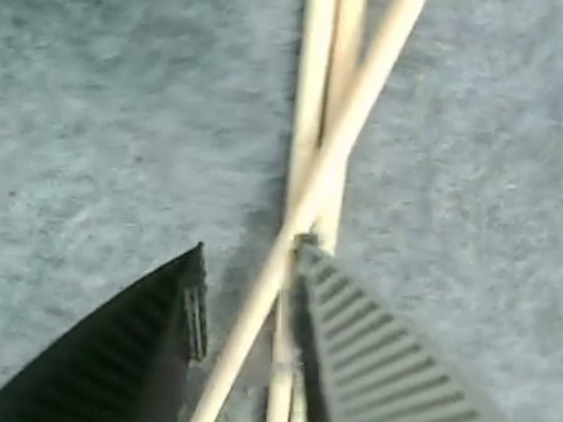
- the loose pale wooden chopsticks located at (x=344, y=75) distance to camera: 14.7 centimeters.
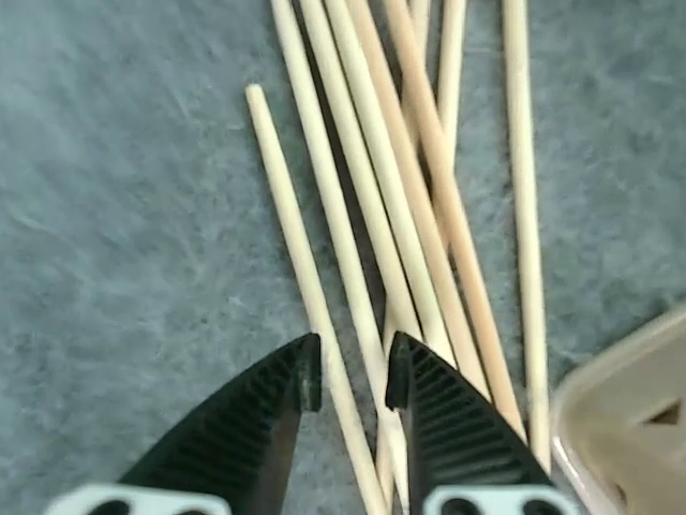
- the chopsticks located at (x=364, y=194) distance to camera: 13.0 centimeters.
